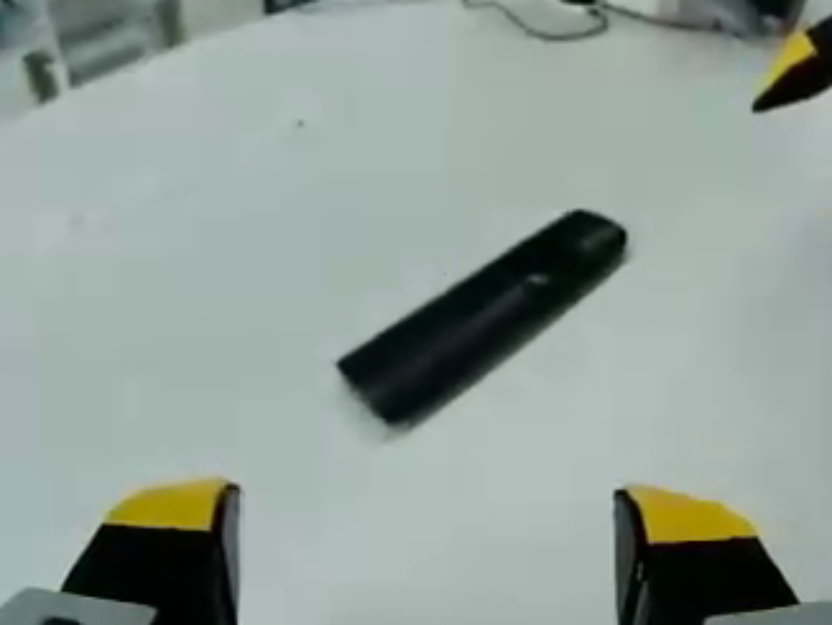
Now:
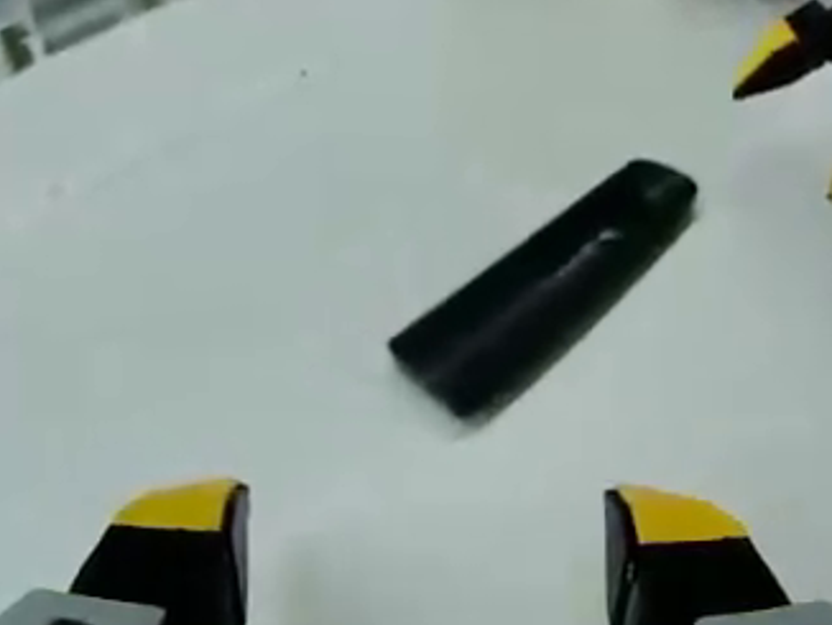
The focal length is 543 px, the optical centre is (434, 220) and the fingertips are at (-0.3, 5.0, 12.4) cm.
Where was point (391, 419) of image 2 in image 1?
[341, 432]
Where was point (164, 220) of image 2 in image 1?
[169, 255]
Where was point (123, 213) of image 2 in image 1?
[133, 247]
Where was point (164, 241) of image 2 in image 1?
[168, 273]
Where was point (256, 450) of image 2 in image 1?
[243, 460]
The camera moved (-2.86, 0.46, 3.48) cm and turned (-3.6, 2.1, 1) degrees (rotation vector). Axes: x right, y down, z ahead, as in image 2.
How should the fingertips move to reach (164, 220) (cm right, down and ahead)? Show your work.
In image 1: (169, 255)
Lens distortion: too large to triangulate
Depth by eye ≈ 26.0 cm
Right of the camera ≈ -14.2 cm
Down from the camera ≈ 0.0 cm
From the fingertips = (right, down, depth) - fingertips = (-14.2, 0.0, 26.0) - (-0.3, 5.0, 12.4) = (-13.9, -5.0, 13.6) cm
Would the fingertips close on that exact spot? no
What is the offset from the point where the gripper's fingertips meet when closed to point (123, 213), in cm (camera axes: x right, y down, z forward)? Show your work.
In image 1: (133, 247)
Lens distortion: too large to triangulate
Depth by eye ≈ 27.1 cm
Right of the camera ≈ -17.6 cm
Down from the camera ≈ -0.4 cm
From the fingertips = (right, down, depth) - fingertips = (-17.6, -0.4, 27.1) - (-0.3, 5.0, 12.4) = (-17.3, -5.4, 14.7) cm
Would the fingertips close on that exact spot? no
